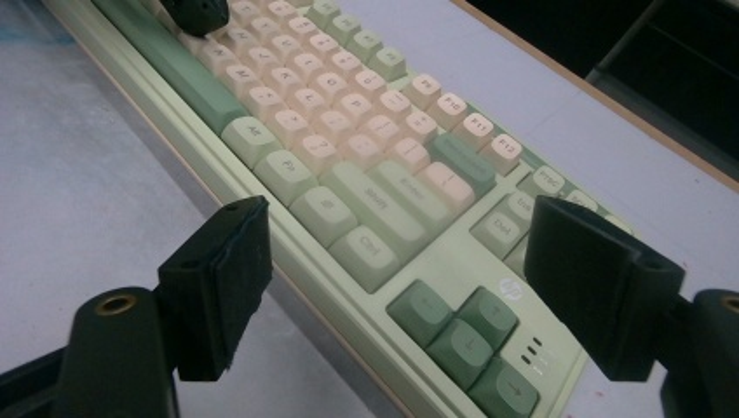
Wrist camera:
**Question:** Which has more distance from the camera: the Ctrl key at column 363, row 253 or the green space bar?
(1) the Ctrl key (2) the green space bar
**Answer:** 2

**Question:** Let me know whether the Ctrl key at column 363, row 253 exceeds 1 cm in width.
(1) No (2) Yes
**Answer:** 2

